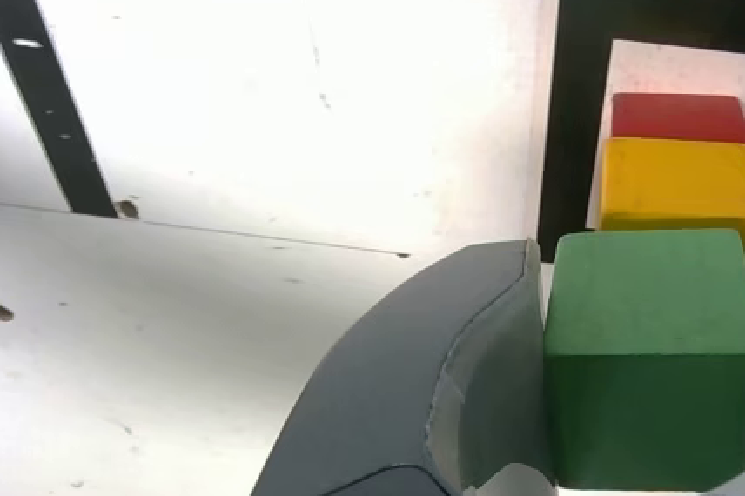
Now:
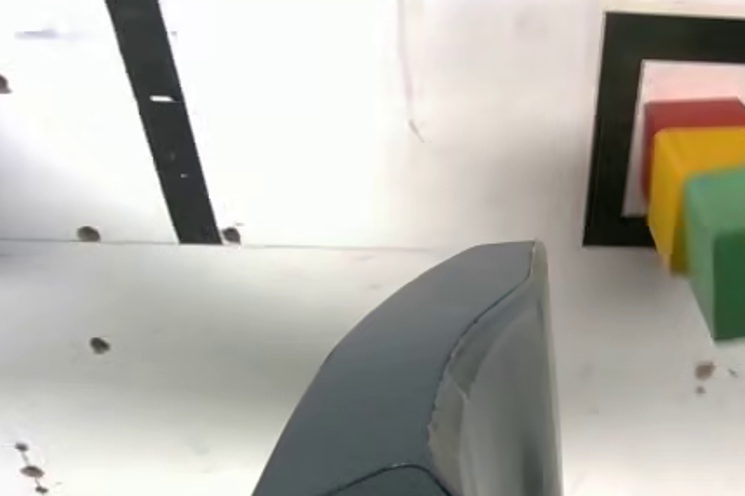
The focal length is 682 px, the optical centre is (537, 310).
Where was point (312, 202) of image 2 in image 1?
[214, 180]
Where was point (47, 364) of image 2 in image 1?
out of view
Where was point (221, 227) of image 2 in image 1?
[115, 198]
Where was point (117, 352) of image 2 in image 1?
[22, 321]
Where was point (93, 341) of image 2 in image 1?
out of view
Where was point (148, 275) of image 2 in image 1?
[44, 244]
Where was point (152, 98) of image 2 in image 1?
[16, 42]
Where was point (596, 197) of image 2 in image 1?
[551, 204]
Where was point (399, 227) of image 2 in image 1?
[316, 217]
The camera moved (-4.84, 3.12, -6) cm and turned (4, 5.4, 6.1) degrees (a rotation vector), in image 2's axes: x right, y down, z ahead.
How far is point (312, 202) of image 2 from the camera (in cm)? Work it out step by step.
Same point in image 1: (214, 180)
Lens distortion: small
With the camera's turn undone = (214, 180) rotated by (-4, -5.4, -6.1) degrees = (125, 263)
Parallax in x = 125 - 312 = -187 px
Pixels from centre = 125 - 537 = -412 px
Depth = (focal length * move right - pixels from centre * move ahead) / parallax = (682 * (-4.84) - (-412) * (-6)) / (-187) = (-3300.88 - 2472) / (-187) = -5772.88 / (-187) = 30.9 cm
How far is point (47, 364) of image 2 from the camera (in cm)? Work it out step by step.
Same point in image 1: out of view, so can't triangulate
Depth: about 35.2 cm
